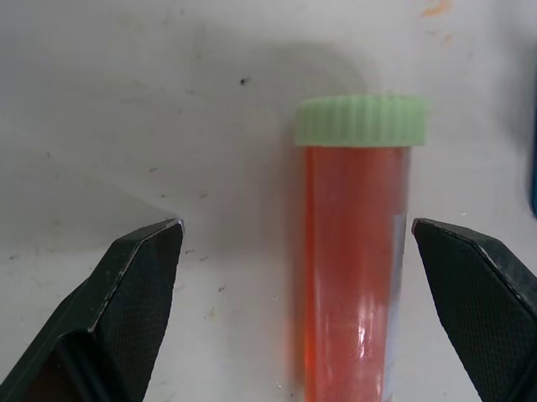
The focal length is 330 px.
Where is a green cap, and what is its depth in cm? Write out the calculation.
Position in the image: (370, 121)
Opposite edges: (361, 95), (361, 146)
Size in the image = 146 − 95 = 51 px
True size ≈ 1.3 cm
Distance from the camera = focal length × true size / size in the image = 330 × 1.3 / 51 = 8.4 cm
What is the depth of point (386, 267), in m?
0.093
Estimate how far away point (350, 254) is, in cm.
9.2
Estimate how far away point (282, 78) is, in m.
0.101
